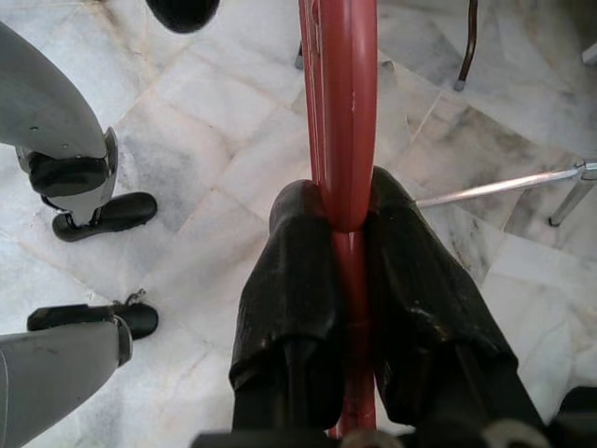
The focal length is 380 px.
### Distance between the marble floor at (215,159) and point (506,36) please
Around 983 mm

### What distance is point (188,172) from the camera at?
Around 819 mm

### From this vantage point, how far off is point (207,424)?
Around 706 mm

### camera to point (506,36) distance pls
Around 1148 mm

